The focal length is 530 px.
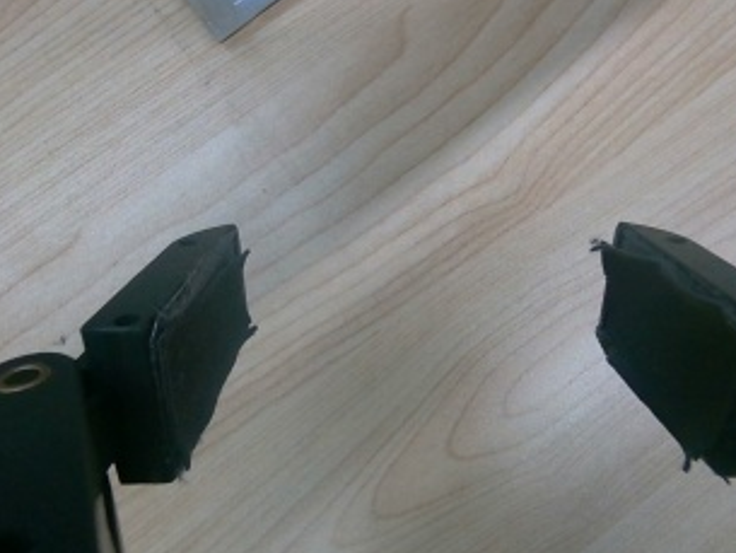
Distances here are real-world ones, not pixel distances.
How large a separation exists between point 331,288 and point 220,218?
0.044 metres

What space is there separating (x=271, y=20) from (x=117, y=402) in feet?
0.508

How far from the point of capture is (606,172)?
17.1 centimetres

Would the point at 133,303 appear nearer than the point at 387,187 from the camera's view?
Yes

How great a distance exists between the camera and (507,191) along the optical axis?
0.564 feet

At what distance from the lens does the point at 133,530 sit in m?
0.164

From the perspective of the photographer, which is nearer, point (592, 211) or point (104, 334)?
point (104, 334)

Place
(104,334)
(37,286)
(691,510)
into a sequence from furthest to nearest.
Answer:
(37,286) > (691,510) > (104,334)

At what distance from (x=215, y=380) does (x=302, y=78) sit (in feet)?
0.411

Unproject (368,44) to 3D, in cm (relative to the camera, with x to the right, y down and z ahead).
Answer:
(0.0, -8.1, 18.1)

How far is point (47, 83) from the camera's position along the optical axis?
18.6 centimetres

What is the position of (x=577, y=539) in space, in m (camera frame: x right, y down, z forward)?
(0.064, 0.080, 0.157)

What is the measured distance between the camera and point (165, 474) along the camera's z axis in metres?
0.076

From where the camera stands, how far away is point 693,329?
0.248ft

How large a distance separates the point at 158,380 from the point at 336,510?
10.9 cm

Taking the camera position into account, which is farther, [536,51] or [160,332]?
[536,51]

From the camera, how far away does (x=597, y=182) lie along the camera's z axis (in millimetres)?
171

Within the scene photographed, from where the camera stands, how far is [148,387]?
71mm

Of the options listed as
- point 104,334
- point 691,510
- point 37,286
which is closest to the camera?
point 104,334

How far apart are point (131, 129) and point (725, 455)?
0.187 meters

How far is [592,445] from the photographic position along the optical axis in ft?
0.525

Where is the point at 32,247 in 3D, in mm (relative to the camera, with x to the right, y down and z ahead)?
(-111, -10, 178)
